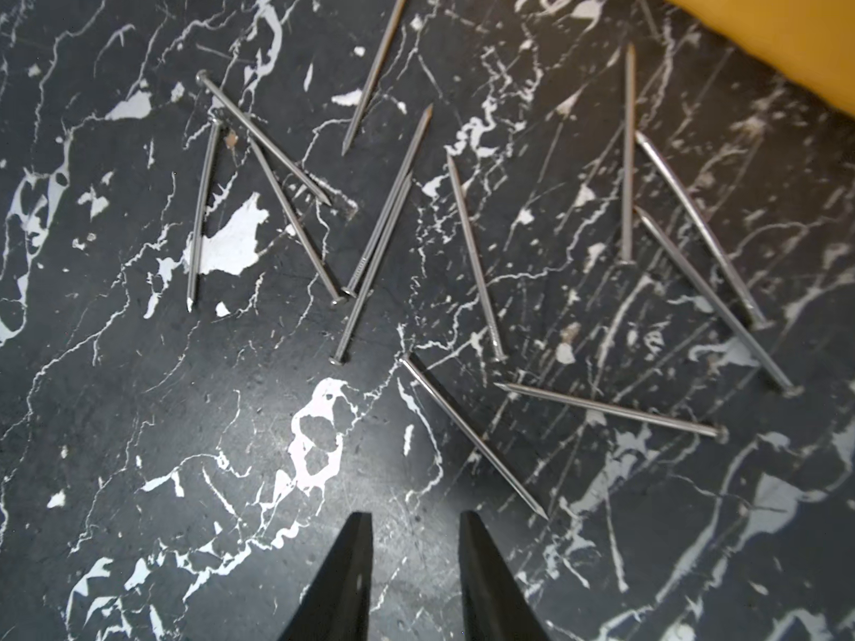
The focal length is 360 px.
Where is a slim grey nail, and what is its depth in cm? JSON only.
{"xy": [488, 452], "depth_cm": 13.2}
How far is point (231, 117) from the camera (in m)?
0.15
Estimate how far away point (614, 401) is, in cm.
12.8
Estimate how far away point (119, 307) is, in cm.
15.7
